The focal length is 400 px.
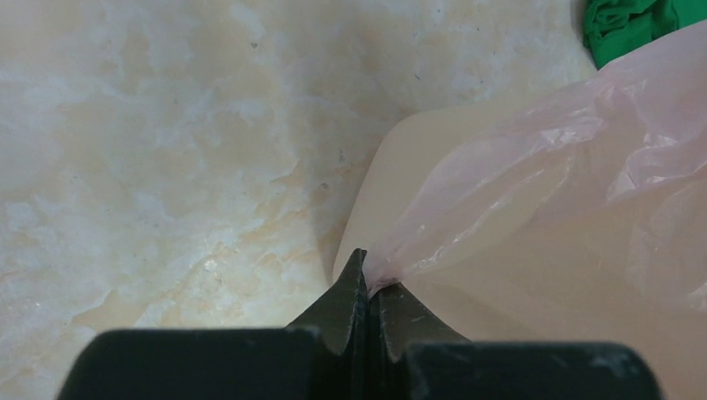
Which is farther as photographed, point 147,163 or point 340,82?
point 340,82

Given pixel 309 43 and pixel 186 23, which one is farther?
pixel 309 43

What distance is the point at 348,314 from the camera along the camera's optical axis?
0.300 feet

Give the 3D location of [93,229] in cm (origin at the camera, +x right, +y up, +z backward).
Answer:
(-16.1, -1.8, -25.1)

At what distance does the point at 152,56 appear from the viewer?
0.250 meters

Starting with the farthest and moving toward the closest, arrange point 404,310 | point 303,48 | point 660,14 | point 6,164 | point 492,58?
point 660,14
point 492,58
point 303,48
point 6,164
point 404,310

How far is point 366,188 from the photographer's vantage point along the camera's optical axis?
0.316 metres

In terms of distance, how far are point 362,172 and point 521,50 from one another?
0.192 meters

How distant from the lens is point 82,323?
0.257 m

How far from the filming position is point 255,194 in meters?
0.288

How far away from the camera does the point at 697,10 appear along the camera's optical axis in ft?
1.397

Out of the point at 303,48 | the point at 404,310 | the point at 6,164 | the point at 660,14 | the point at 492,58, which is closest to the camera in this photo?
the point at 404,310

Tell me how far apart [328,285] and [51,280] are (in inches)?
7.11

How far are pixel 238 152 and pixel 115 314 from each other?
5.22 inches

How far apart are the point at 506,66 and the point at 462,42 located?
2.08 inches

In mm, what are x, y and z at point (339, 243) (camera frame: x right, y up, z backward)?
(-11, -34, -320)

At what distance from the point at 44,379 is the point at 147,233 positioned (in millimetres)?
108

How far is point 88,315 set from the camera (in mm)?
257

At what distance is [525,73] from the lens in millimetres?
369

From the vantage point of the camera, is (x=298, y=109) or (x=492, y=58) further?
(x=492, y=58)

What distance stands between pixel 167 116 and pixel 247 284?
0.419ft

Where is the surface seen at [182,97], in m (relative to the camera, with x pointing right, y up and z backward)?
(-0.109, 0.065, -0.260)

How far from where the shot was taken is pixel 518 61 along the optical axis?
36.4cm
